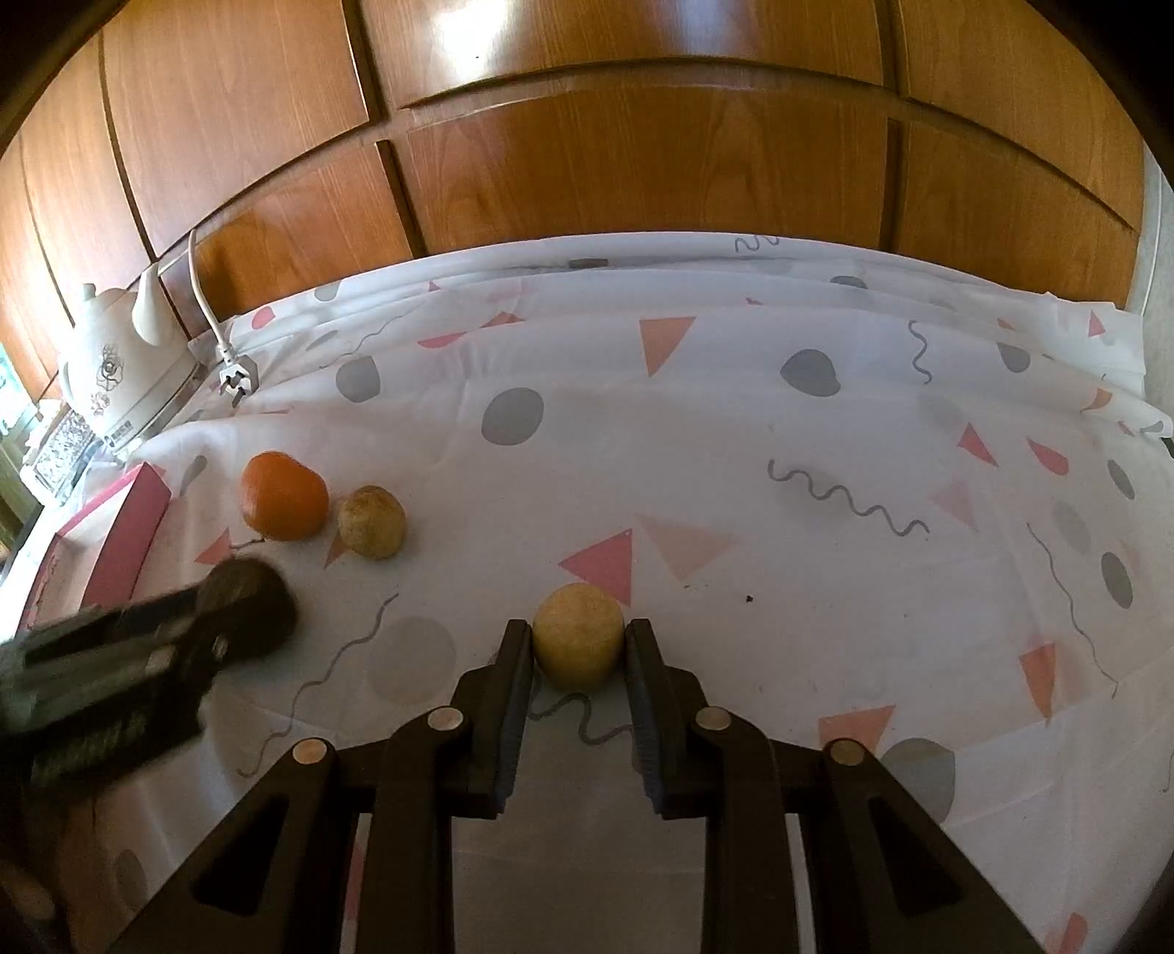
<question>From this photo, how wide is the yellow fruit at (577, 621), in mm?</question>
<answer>23 millimetres</answer>
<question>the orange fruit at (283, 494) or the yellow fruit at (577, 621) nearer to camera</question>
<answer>the yellow fruit</answer>
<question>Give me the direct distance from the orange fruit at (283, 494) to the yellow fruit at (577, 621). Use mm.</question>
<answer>123 millimetres</answer>
